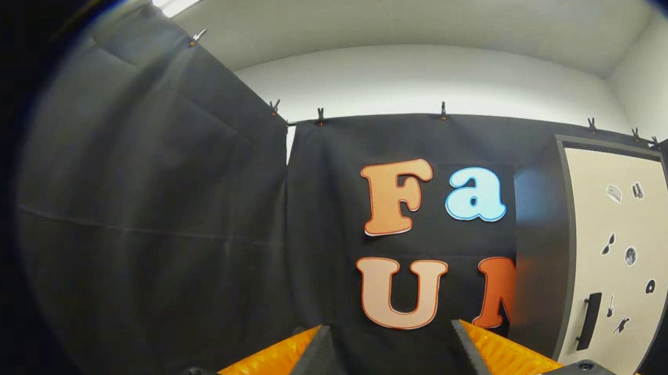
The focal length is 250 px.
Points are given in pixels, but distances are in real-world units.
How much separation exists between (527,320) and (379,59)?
6.644 ft

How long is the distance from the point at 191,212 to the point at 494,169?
1.070m

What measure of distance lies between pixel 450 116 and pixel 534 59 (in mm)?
1414

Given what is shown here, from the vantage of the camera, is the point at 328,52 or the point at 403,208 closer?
the point at 403,208

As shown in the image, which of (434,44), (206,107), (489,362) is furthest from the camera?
(434,44)

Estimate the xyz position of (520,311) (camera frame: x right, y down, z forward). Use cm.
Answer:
(52.2, 40.4, 48.0)

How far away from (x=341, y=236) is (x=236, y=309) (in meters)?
0.533

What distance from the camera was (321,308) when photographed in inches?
35.86

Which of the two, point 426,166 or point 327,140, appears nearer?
point 426,166

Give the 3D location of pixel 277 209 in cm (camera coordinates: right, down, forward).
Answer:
(-23.8, 9.9, 101.2)

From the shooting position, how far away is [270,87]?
6.394ft

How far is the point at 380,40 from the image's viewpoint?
1.777m

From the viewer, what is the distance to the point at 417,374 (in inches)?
26.75

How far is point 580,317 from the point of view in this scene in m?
0.225

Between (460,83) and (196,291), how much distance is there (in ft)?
6.154

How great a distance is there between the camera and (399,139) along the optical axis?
3.462 ft

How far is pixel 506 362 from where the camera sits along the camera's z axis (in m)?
0.065

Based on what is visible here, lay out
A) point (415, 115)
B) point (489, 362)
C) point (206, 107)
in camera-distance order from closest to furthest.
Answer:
1. point (489, 362)
2. point (206, 107)
3. point (415, 115)

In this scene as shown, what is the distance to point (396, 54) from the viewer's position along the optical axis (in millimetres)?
1675

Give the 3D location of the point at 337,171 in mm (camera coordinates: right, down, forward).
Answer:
(12, -80, 1098)

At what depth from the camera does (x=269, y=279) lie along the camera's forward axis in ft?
2.796

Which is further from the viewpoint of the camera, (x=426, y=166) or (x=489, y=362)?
(x=426, y=166)

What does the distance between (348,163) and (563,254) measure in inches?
35.60
